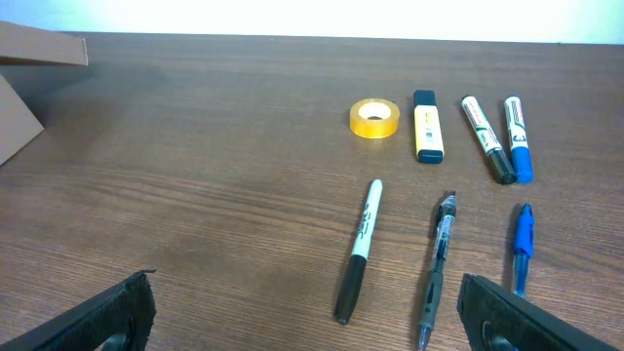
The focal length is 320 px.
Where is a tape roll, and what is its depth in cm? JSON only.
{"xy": [375, 112], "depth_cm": 36.3}
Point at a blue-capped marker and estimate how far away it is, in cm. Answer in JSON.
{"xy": [523, 244], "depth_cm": 23.5}
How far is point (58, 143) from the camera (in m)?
0.385
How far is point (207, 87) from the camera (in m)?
0.464
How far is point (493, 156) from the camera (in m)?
0.303
